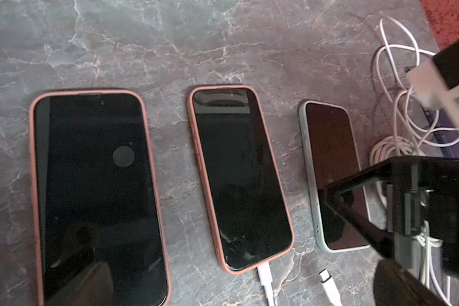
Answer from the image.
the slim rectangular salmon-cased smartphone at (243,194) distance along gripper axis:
0.125 metres
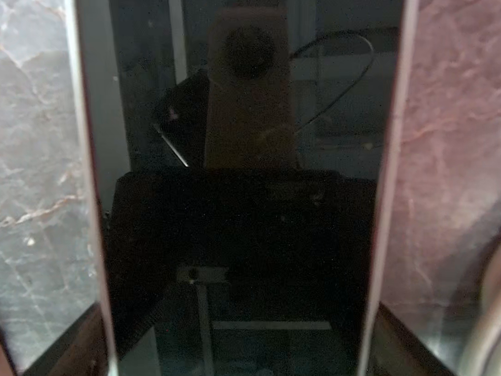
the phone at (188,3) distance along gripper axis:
0.015 metres
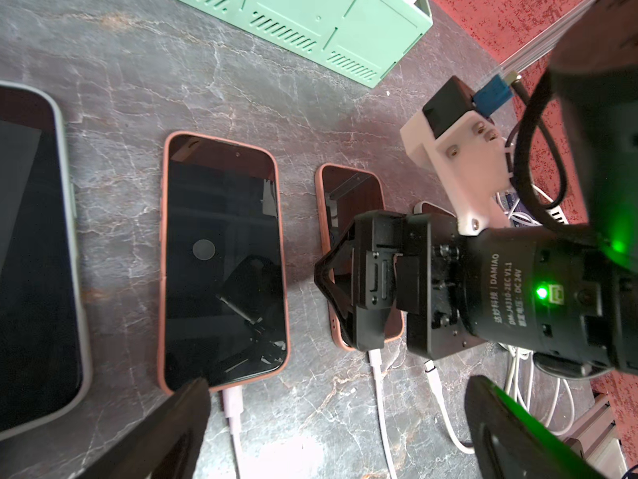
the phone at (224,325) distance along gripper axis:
0.060 metres
